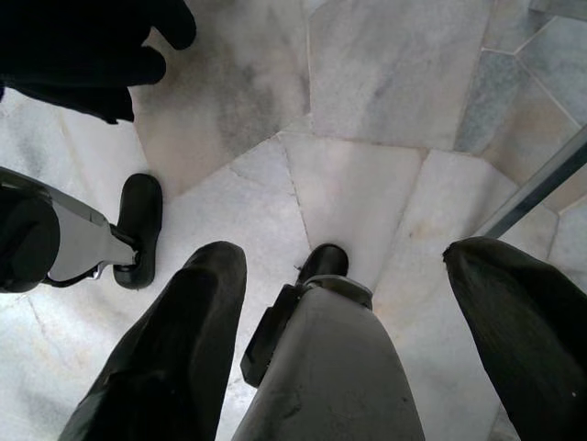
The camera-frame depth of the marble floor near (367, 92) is five hundred ninety-four millimetres.
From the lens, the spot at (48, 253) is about three hundred sixteen millimetres away.
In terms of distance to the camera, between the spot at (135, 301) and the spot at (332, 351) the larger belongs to the spot at (135, 301).
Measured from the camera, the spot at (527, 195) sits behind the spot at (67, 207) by fifty-seven millimetres.
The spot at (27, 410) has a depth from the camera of six hundred eighty-four millimetres.
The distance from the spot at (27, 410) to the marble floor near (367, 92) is eight hundred forty-seven millimetres.
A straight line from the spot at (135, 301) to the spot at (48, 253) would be three hundred sixty-four millimetres long.
